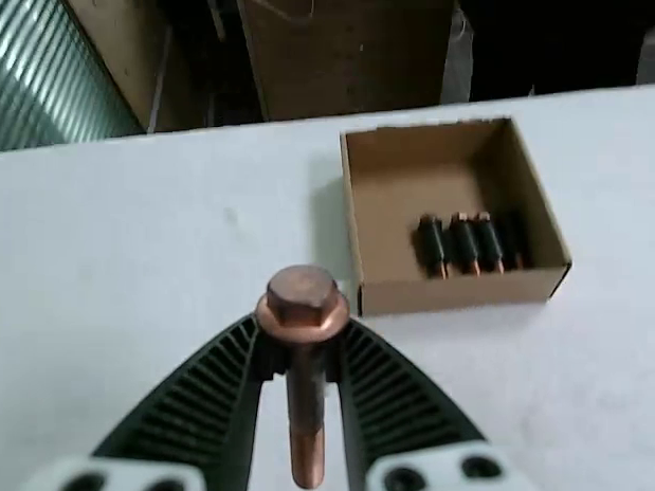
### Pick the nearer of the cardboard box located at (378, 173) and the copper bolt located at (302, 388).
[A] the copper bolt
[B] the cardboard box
A

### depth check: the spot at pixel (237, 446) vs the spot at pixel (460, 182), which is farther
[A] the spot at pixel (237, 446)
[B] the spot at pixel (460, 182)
B

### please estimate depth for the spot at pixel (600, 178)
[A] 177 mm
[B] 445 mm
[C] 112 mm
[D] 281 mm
B

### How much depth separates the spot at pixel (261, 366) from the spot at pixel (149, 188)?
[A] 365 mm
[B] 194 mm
A

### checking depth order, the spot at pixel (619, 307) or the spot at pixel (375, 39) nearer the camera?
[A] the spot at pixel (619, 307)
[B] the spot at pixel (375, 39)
A

